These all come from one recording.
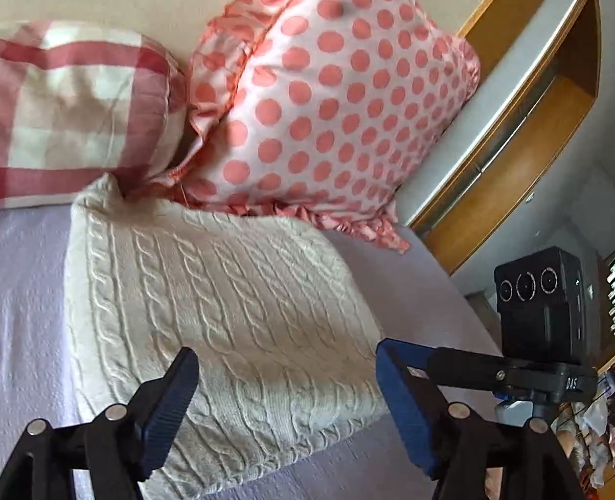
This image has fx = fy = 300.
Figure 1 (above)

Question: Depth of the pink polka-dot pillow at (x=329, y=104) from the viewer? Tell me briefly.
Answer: Estimated at 31.6 cm.

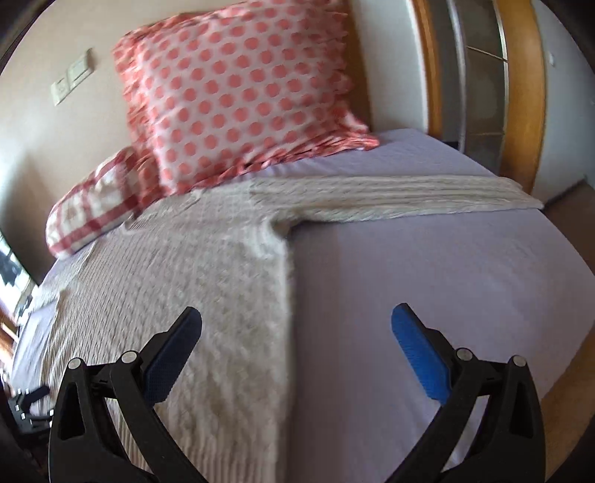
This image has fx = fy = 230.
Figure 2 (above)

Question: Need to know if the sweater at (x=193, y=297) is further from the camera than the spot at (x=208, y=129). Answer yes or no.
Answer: no

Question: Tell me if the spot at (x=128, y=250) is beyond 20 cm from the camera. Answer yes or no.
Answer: yes

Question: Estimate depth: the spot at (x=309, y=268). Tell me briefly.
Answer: Around 23.0 cm.

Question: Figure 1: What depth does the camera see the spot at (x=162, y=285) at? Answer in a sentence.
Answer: The spot at (x=162, y=285) sits about 15.2 cm away.

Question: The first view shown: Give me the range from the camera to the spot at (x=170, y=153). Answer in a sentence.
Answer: It's about 25.1 cm away.

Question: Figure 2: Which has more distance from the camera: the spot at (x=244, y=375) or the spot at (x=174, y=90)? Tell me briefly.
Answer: Farther: the spot at (x=174, y=90)

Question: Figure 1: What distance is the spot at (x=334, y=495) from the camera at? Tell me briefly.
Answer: Depth: 15.9 cm.

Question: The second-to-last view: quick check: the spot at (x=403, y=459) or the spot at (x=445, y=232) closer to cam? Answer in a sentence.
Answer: The spot at (x=403, y=459) is closer.

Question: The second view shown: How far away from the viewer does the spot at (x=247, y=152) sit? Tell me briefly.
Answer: Estimated at 43.3 cm.

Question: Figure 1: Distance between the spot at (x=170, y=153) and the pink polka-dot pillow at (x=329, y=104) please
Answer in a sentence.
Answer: That's roughly 18.3 cm.

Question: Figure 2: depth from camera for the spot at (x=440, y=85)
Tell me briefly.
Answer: 46.6 cm, roughly.

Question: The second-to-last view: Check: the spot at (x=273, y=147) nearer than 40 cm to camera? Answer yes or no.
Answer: yes

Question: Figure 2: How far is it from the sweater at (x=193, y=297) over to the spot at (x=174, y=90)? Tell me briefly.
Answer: 39.0 cm

